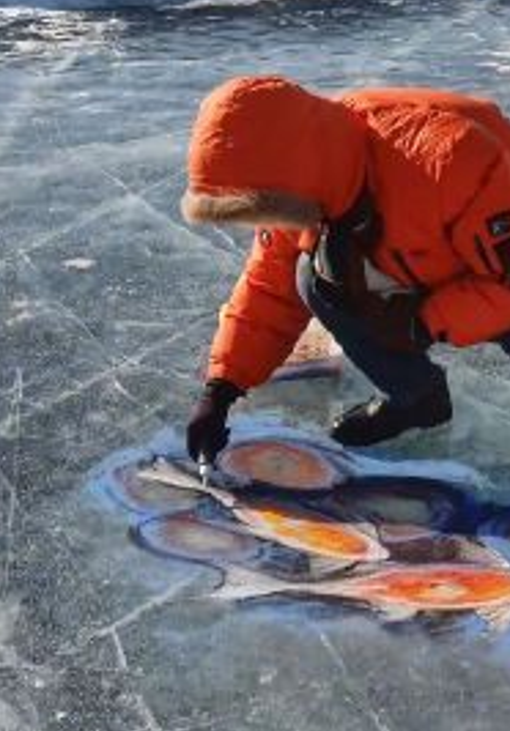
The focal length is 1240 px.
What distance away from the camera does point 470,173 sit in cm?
228

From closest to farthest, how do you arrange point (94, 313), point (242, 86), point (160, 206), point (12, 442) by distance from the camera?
point (242, 86)
point (12, 442)
point (94, 313)
point (160, 206)

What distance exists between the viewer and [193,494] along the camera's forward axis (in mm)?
2871

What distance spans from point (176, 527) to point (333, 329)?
1.77 ft

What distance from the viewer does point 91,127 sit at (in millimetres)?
5291

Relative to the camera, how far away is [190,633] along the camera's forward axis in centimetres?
245

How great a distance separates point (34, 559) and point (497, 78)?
414 cm

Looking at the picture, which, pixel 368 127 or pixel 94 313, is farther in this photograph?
pixel 94 313

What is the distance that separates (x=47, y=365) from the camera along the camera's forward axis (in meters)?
3.42

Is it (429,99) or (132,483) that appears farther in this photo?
(132,483)

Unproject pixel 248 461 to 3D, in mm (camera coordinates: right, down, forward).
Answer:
(-14, 222, 3020)

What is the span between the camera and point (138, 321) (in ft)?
11.9

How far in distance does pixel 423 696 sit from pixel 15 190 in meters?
2.89

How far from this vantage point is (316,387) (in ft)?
11.1

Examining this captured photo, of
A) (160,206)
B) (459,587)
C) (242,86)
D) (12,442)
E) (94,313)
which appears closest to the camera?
(242,86)

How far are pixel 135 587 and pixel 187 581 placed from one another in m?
0.10

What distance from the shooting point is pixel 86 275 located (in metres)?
3.91

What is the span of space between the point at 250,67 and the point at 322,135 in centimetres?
421

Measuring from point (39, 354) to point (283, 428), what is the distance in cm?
75

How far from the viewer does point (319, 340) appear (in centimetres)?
361

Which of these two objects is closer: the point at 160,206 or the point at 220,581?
the point at 220,581

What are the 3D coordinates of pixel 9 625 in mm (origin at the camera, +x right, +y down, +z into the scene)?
(-465, 487, 2501)

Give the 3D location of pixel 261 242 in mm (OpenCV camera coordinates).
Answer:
(15, -270, 2700)
